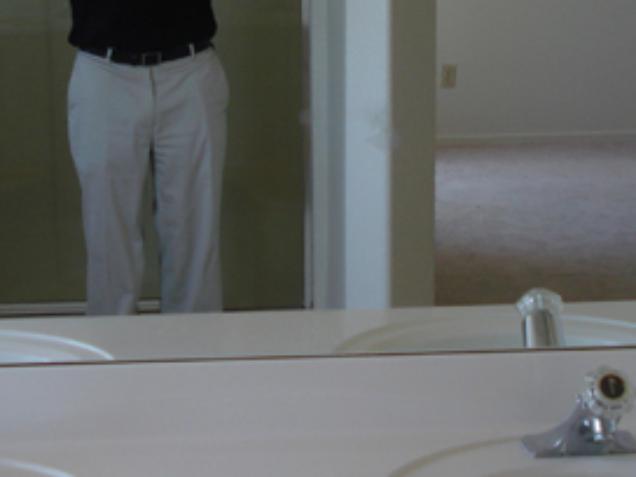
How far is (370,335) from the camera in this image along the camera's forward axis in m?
1.64

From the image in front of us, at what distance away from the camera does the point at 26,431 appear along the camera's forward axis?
156cm

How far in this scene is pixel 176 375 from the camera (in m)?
1.58

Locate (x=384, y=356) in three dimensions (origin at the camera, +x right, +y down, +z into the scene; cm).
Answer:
(8, 15, 161)

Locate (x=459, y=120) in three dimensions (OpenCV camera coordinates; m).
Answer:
(0.18, -0.15, 1.63)

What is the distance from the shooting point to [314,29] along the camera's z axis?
5.33 ft

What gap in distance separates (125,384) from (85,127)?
0.33 m

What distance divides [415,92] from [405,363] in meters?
0.34

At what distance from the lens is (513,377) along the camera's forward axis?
161 centimetres

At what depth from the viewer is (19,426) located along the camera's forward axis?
156cm

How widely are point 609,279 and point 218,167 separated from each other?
528 millimetres

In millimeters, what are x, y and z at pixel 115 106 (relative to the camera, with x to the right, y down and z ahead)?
(-258, -169, 1631)

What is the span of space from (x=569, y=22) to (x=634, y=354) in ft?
1.40

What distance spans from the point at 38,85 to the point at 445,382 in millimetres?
630

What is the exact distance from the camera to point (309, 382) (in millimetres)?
1597

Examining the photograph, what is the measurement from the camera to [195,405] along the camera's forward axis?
1582mm

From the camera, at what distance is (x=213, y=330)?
5.38ft

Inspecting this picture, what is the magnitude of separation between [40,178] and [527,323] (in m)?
0.64
